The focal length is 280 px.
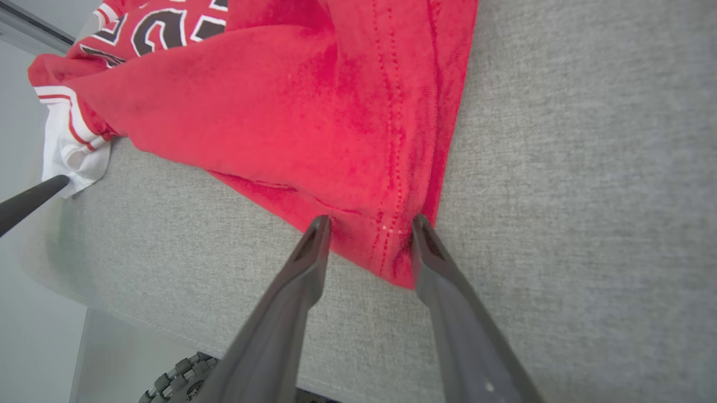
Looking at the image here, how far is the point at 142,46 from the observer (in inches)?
6.67

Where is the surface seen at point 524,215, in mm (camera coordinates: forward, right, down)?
(89, 53, 5)

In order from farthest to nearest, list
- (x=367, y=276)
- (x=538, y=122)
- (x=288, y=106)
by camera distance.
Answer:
(x=288, y=106)
(x=367, y=276)
(x=538, y=122)

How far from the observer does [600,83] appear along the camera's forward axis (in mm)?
82

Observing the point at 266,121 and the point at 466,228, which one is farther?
the point at 266,121

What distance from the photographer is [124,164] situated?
215mm

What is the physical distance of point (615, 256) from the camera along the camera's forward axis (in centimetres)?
7.7

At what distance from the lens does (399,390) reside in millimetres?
104

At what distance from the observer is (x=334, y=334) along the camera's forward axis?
11.8 cm

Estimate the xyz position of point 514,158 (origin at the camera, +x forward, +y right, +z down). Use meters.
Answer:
(0.091, 0.052, -0.014)

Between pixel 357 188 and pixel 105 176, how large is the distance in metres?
0.254

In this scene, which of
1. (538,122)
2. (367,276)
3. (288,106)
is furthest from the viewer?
(288,106)

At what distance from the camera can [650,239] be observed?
0.242 feet

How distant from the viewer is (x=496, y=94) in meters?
0.096

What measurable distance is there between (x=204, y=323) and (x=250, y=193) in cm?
8.5

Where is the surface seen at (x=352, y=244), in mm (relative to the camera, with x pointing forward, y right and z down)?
(114, -3, 19)

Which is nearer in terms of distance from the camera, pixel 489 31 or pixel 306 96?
pixel 489 31

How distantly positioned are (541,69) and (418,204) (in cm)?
6.1

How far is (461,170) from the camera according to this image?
9.8 centimetres

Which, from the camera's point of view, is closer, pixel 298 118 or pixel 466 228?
pixel 466 228

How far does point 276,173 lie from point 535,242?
0.348 ft

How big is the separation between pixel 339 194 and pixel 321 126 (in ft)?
0.114

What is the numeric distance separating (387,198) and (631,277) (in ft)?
0.245
